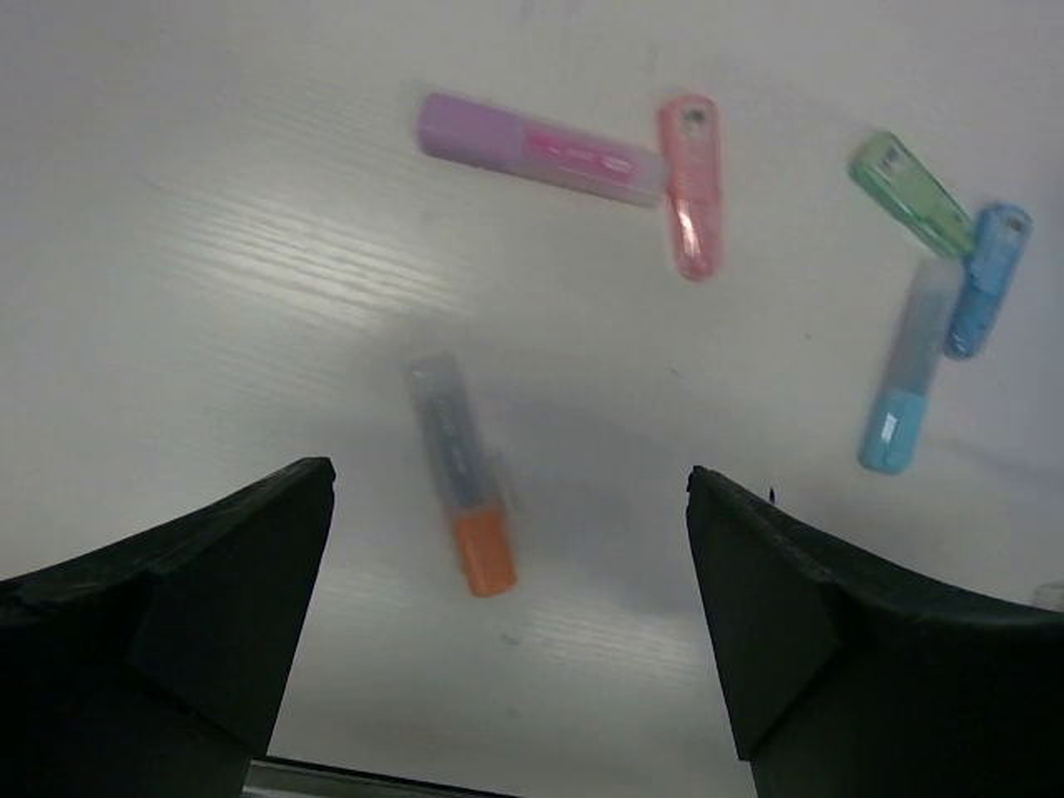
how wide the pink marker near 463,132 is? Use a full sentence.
The real width of the pink marker near 463,132 is roughly 2.4 centimetres.
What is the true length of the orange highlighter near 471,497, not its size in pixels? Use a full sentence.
In the real world, the longest dimension of the orange highlighter near 471,497 is about 11.7 centimetres.
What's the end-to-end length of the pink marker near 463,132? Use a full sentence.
The longest side of the pink marker near 463,132 is approximately 11.6 centimetres.
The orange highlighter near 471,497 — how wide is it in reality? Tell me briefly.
The orange highlighter near 471,497 measures 2.4 centimetres across.
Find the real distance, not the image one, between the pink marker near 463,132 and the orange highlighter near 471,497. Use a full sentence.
The segment joining the pink marker near 463,132 and the orange highlighter near 471,497 has a length of 16.4 centimetres.
